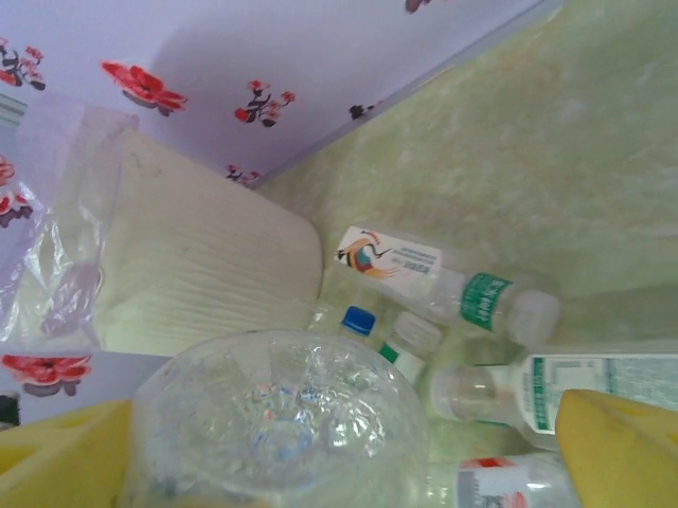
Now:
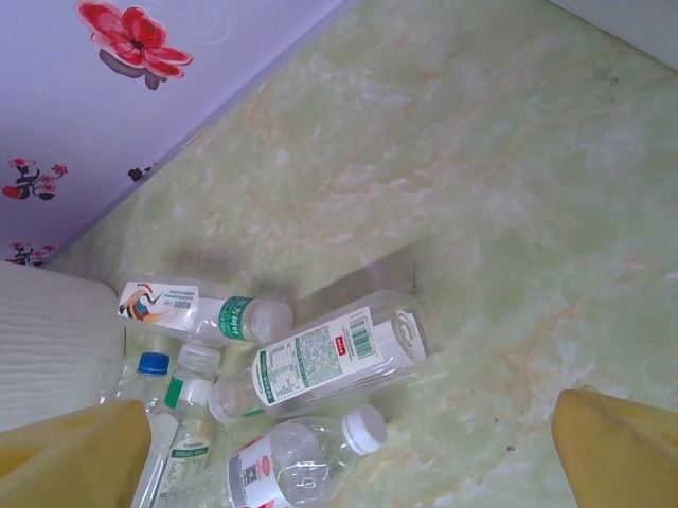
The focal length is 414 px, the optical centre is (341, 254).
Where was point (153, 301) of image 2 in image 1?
[378, 254]
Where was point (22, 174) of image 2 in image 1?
[255, 97]
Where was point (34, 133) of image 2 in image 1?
[278, 54]
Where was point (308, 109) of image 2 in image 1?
[633, 45]
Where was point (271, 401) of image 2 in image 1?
[543, 428]
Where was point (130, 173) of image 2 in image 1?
[352, 109]
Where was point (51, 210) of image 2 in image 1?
[268, 137]
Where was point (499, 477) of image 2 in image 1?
out of view
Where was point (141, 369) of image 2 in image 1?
[345, 323]
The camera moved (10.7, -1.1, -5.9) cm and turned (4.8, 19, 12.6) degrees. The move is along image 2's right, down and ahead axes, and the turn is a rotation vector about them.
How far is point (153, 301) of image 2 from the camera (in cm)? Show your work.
Match in image 1: (378, 254)
Lens distortion: small
Without the rotation = (378, 254) rotated by (-4.8, -19, -12.6) degrees = (243, 296)
Disparity in x = 243 - 153 = 90 px
Pixels from centre = 243 - 341 = -98 px
Depth = (focal length * move right - pixels from centre * move ahead) / disparity = (414 * 10.7 - (-98) * (-5.9)) / 90 = (4429.8 - 578.2) / 90 = 3851.6 / 90 = 42.8 cm
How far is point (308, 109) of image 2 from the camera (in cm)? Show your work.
Match in image 1: (633, 45)
Lens distortion: small
Without the rotation = (633, 45) rotated by (-4.8, -19, -12.6) degrees = (418, 76)
Disparity in x = 418 - 308 = 110 px
Pixels from centre = 418 - 341 = 77 px
Depth = (focal length * move right - pixels from centre * move ahead) / disparity = (414 * 10.7 - 77 * (-5.9)) / 110 = (4429.8 - (-454.3)) / 110 = 4884.1 / 110 = 44.4 cm
